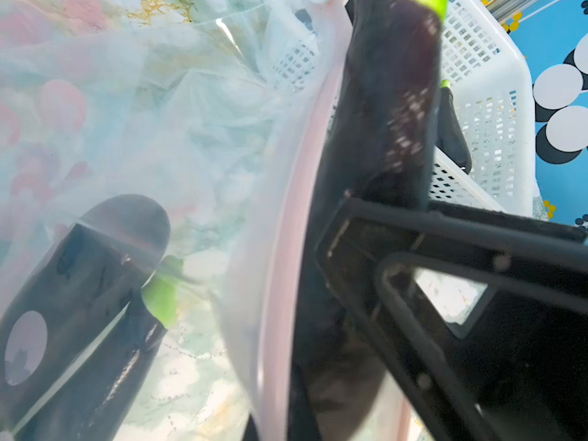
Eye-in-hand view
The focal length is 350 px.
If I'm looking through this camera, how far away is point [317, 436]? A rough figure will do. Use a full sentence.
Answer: Seen from the camera, point [317, 436] lies at a depth of 7 centimeters.
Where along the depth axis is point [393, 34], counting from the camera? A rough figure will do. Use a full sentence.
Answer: From where the picture was taken, point [393, 34] is about 10 centimeters away.
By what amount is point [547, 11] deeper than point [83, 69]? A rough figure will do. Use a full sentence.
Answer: Relative to the camera, point [547, 11] is deeper than point [83, 69] by 43 centimeters.
